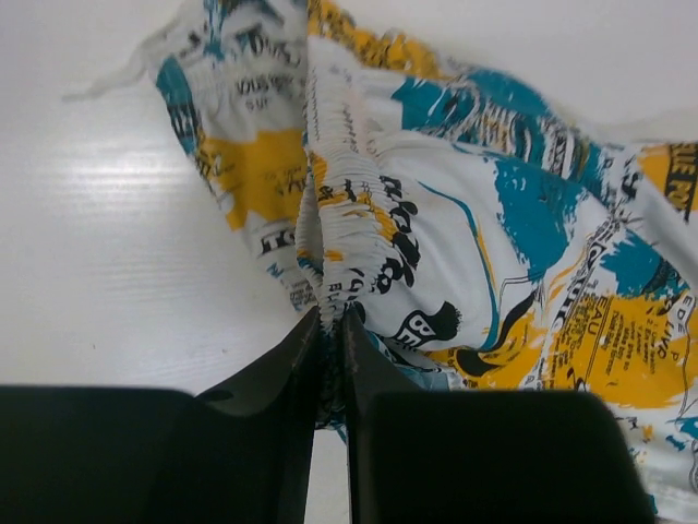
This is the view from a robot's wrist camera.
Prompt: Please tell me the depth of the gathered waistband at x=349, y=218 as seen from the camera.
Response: That's 160 mm.

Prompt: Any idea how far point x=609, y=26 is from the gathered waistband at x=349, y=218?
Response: Close to 298 mm.

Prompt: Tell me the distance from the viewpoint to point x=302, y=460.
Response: Approximately 102 mm.

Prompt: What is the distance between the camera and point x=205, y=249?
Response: It's roughly 274 mm from the lens.

